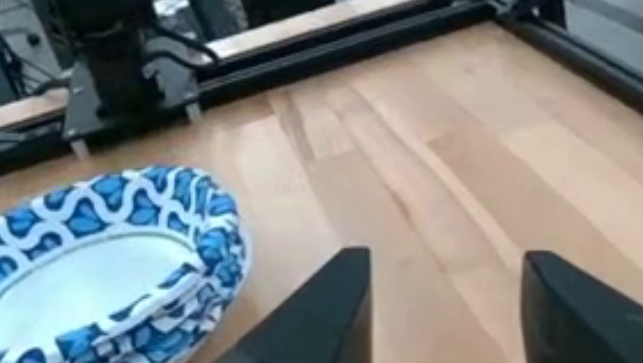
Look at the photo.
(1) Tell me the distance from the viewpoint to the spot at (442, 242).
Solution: 17.9 inches or so.
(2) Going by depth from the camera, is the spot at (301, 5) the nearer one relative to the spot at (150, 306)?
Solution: No.
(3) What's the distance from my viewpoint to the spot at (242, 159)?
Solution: 24.3 inches, roughly.
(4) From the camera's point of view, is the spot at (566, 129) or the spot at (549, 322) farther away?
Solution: The spot at (566, 129) is more distant.
